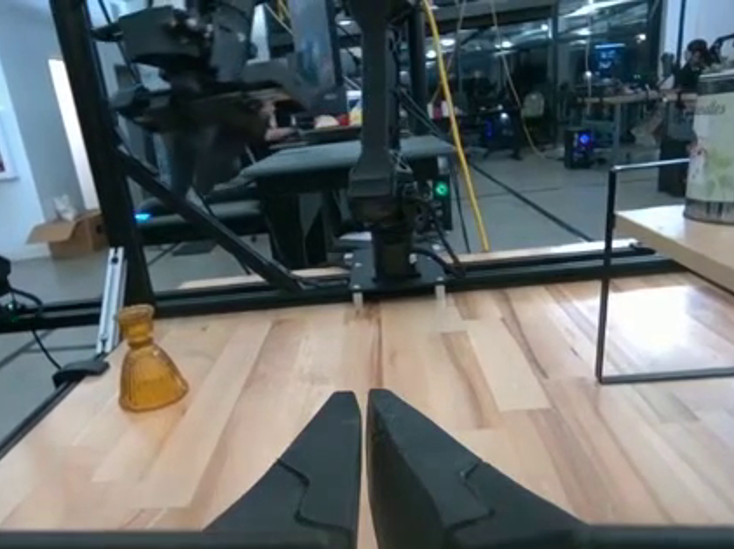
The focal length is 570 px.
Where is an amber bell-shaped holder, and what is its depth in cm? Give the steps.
Location: (152, 384)
Opposite edges: (151, 307), (153, 408)
Size in the image = sqrt((153 - 151)**2 + (408 - 307)**2) = 101 px
Physical size ~ 9.8 cm
Depth = focal length * physical size / size in the image = 570 * 9.8 / 101 = 55.3 cm
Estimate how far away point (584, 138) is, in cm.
483.8
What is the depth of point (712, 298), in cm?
61.9
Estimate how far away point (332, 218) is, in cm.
130.8
